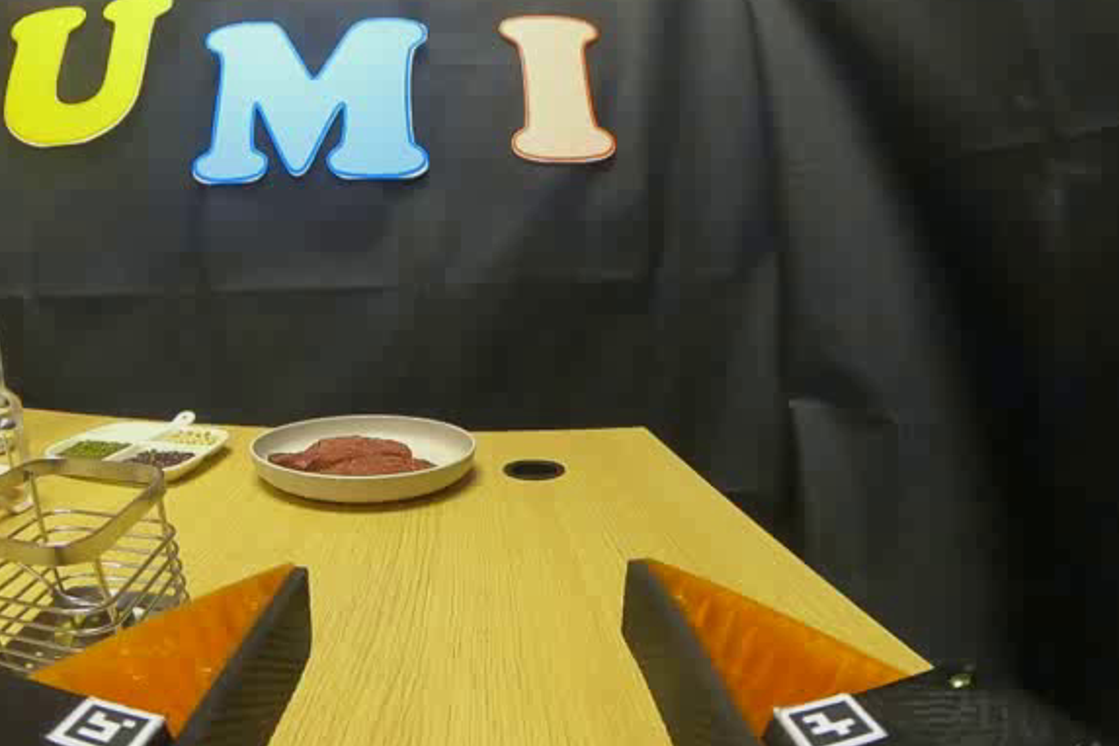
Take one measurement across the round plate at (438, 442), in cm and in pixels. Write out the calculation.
True size ~ 19.0 cm
Edge pixels: (254, 459), (471, 459)
Size in pixels = 471 - 254 = 217 px
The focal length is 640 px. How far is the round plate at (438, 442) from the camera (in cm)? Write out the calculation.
Distance = focal length * true size / size in pixels = 640 * 19.0 / 217 = 56.0 cm
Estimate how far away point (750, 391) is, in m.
0.88
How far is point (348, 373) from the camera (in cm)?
89.0
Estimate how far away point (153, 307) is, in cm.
86.6
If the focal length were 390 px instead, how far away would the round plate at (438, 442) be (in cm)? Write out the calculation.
Distance = focal length * true size / size in pixels = 390 * 19.0 / 217 = 34.1 cm
